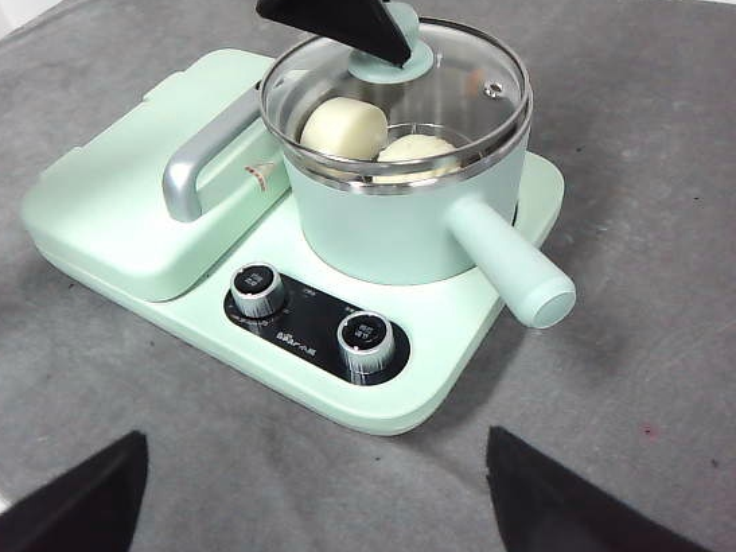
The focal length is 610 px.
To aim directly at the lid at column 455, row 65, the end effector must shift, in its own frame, up.
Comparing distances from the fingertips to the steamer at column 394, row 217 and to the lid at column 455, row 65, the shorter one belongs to the steamer.
